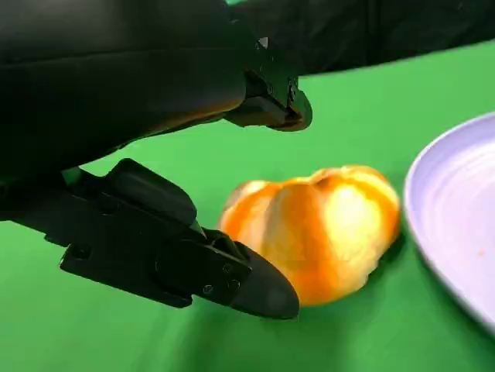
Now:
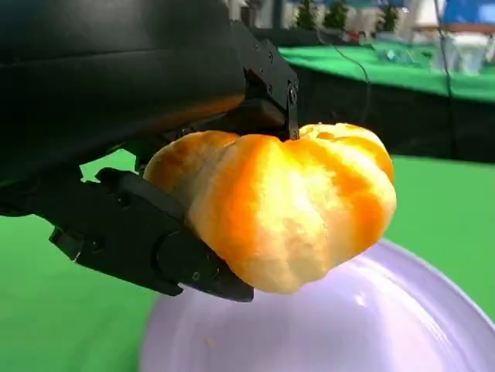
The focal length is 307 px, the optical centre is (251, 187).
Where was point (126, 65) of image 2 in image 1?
on the gripper
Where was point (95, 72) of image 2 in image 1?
on the gripper
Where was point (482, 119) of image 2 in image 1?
out of view
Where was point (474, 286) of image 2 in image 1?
out of view
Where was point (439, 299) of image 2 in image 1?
out of view
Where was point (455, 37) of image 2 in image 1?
out of view
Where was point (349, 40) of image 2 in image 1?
out of view
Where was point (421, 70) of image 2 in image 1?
out of view
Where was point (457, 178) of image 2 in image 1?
out of view
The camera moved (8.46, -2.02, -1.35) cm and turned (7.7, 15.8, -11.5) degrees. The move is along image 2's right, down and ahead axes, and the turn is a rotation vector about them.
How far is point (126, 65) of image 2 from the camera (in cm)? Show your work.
In image 1: it moves with the camera, so can't triangulate
Depth by eye ≈ 6.0 cm
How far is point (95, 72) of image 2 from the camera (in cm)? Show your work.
In image 1: it moves with the camera, so can't triangulate
Depth by eye ≈ 5.6 cm
